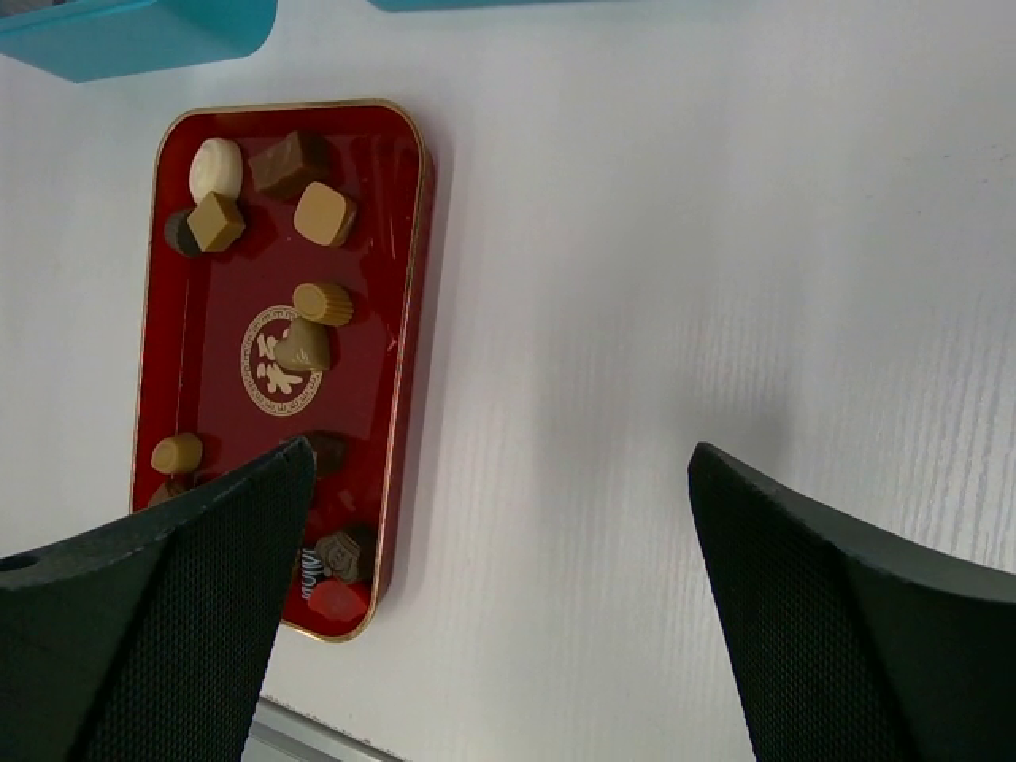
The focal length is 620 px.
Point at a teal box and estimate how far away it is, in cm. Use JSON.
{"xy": [83, 40], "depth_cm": 31.5}
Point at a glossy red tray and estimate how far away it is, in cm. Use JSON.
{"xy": [213, 308], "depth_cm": 32.9}
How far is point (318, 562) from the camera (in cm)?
29.1
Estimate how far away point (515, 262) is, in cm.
25.6
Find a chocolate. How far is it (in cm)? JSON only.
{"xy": [294, 162], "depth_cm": 28.1}
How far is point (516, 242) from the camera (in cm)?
25.5
